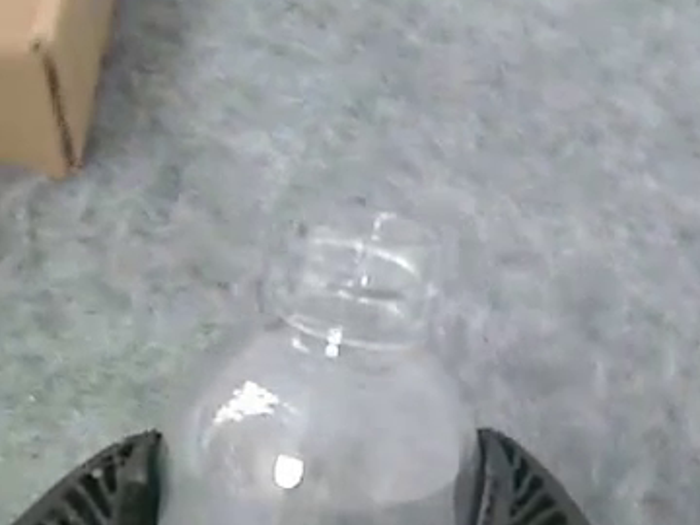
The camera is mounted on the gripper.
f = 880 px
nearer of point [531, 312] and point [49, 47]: point [49, 47]
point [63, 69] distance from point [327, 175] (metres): 0.082
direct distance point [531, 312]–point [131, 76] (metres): 0.139
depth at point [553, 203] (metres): 0.269
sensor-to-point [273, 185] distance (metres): 0.259
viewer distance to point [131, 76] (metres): 0.269
